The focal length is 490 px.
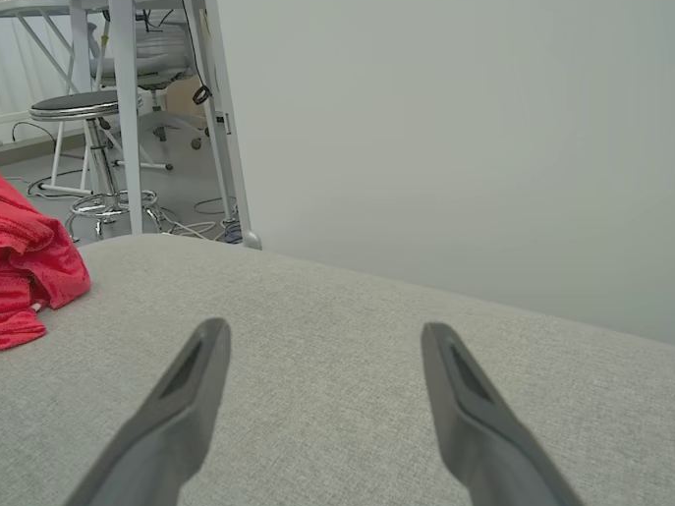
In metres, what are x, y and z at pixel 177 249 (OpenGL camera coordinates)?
(-0.189, 0.004, -0.562)

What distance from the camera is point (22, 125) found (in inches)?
111.88

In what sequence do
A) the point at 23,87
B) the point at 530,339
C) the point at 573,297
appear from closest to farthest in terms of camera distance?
1. the point at 530,339
2. the point at 573,297
3. the point at 23,87

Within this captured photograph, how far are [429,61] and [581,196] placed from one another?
0.23 metres

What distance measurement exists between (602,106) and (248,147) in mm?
531

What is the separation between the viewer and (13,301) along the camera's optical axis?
0.38 metres

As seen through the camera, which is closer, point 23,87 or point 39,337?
point 39,337

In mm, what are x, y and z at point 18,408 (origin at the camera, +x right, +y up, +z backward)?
(-214, -104, -301)

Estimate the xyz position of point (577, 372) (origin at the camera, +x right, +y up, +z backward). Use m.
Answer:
(0.155, -0.078, -0.314)

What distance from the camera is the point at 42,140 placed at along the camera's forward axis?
113.03 inches

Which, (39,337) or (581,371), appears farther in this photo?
(39,337)

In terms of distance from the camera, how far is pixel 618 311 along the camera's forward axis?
56.1 centimetres

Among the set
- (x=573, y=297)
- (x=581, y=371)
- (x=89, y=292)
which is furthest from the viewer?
(x=573, y=297)

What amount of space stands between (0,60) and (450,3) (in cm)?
321.6

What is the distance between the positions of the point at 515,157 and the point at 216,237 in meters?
1.16

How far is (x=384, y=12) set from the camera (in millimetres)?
602

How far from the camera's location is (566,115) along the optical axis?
52.6 cm

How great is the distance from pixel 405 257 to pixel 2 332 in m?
0.51

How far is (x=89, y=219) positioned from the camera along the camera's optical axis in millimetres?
1686

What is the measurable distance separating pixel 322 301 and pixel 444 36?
35.4cm

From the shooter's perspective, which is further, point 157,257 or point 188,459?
point 157,257

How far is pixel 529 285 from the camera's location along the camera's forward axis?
0.61m

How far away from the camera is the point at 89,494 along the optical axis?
0.203ft
